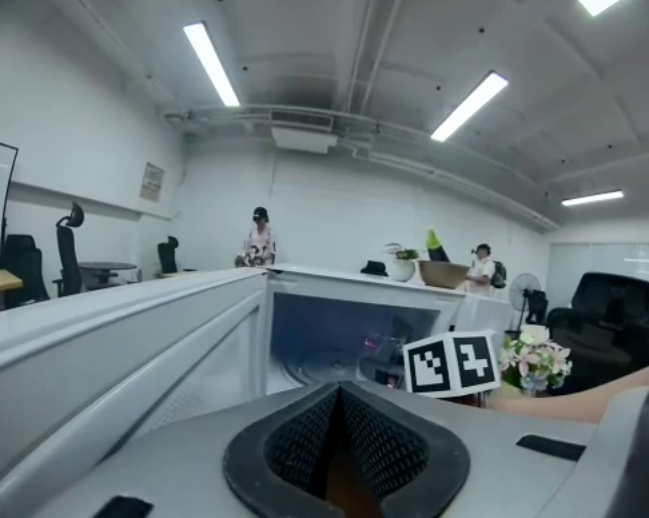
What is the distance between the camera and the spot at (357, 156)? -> 3218 millimetres
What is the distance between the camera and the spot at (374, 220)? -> 3565 millimetres
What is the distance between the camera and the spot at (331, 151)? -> 3558 millimetres
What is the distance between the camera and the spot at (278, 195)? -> 3553 millimetres
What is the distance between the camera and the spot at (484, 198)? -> 3451 millimetres
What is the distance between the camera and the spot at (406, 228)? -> 3566 millimetres
